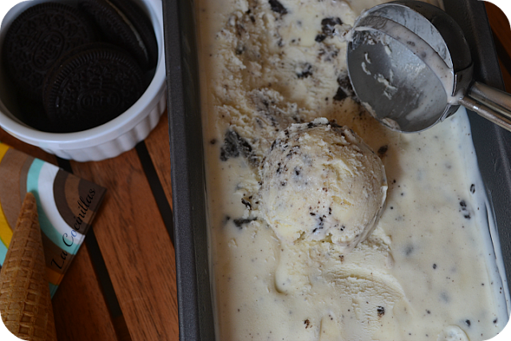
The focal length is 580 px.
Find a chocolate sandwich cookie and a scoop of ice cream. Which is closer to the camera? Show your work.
Chocolate sandwich cookie: at (91, 87), depth ≈ 26.5 cm
Scoop of ice cream: at (322, 185), depth ≈ 22.9 cm
Compare the depths: 22.9 < 26.5
Closer to the camera: scoop of ice cream
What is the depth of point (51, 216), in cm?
27.5
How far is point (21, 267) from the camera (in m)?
0.253
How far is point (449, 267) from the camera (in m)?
0.243
